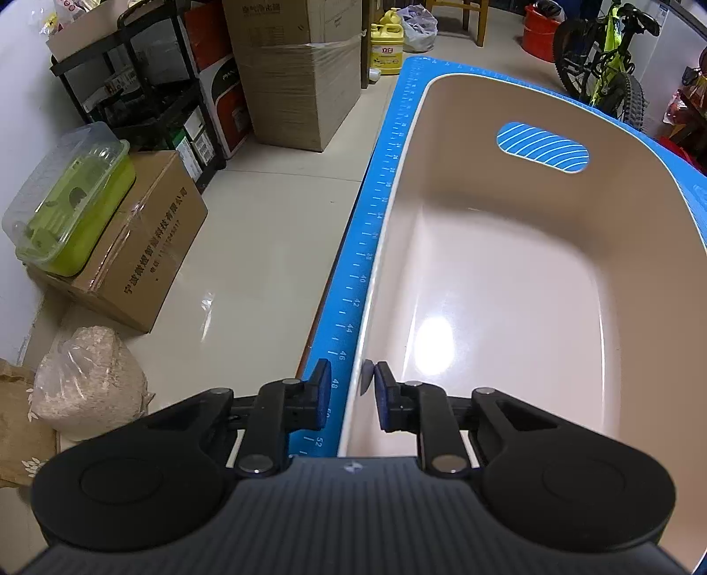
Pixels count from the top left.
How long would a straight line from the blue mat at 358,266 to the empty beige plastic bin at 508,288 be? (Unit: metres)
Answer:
0.119 m
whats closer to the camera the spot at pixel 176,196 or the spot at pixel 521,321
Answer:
the spot at pixel 521,321
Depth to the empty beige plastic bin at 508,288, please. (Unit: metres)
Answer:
0.239 m
